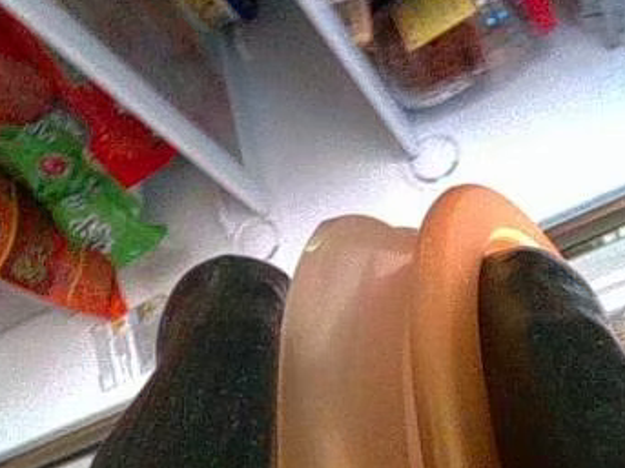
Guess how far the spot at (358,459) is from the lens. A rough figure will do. Approximately 7 centimeters.
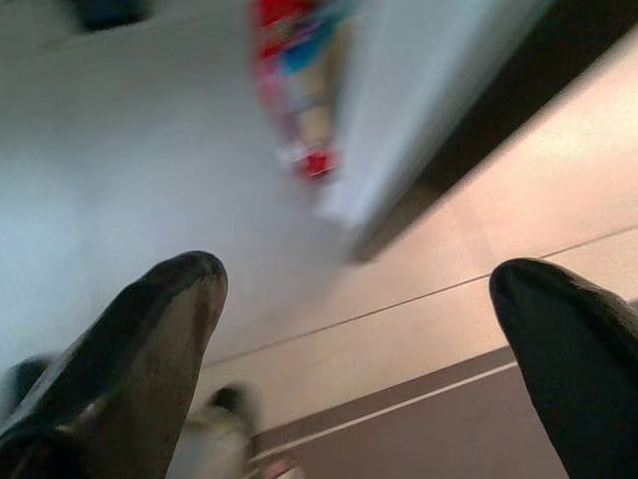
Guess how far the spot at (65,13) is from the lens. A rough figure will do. Approximately 79 centimeters.
